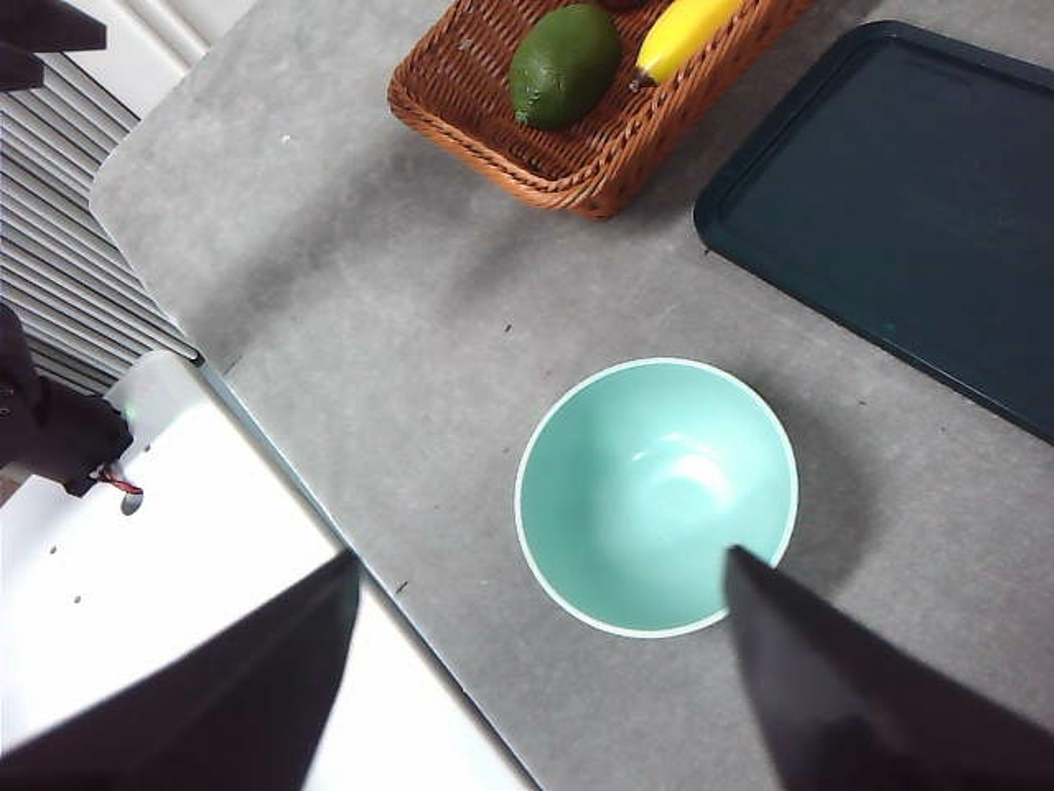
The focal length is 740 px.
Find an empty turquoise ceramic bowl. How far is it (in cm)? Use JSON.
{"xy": [656, 496], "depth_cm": 35.8}
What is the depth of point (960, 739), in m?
0.07
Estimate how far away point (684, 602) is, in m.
0.32
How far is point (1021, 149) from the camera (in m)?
0.36
